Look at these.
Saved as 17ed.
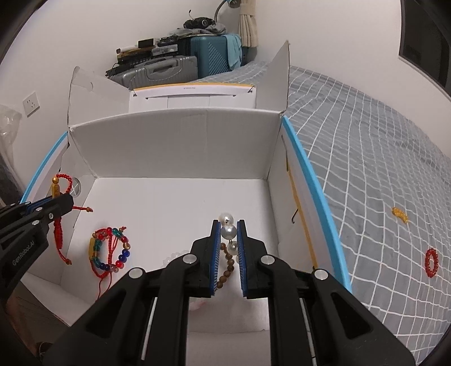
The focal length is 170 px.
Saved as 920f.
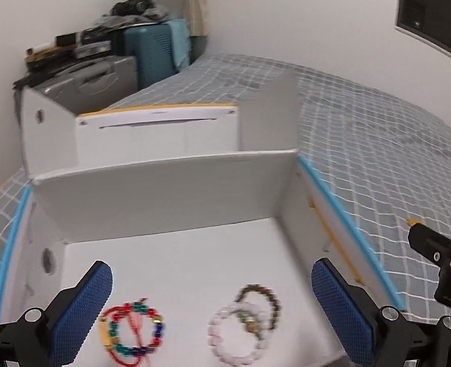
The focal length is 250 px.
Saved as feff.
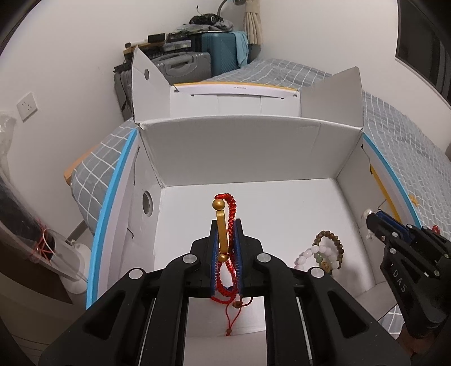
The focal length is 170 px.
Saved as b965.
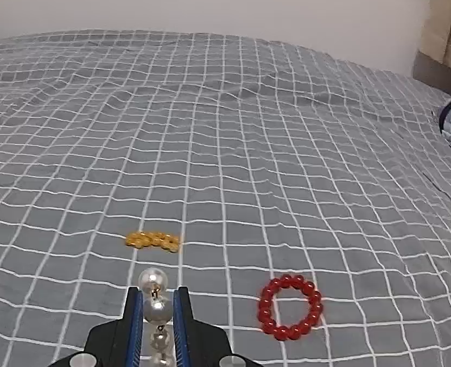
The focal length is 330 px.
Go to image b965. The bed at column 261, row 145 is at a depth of 62.1 centimeters.
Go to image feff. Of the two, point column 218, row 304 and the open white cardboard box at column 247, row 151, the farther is the open white cardboard box at column 247, row 151.
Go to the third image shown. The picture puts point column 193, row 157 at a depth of 23.1 centimeters.
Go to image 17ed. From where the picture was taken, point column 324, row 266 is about 9.7 centimeters away.
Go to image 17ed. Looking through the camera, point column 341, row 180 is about 29.6 centimeters away.
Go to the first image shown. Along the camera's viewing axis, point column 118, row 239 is 19.6 centimeters out.
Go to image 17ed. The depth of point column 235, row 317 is 14.8 centimeters.
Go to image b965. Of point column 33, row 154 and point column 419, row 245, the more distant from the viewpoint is point column 33, row 154.
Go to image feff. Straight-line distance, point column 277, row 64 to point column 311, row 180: 98.7 centimeters.
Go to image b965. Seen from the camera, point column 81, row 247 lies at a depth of 33.5 centimeters.
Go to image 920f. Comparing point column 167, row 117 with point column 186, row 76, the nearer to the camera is point column 167, row 117.
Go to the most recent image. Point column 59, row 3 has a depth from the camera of 96.6 centimeters.
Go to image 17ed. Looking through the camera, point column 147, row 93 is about 38.1 centimeters away.
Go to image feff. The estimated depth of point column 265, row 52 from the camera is 96.7 centimeters.
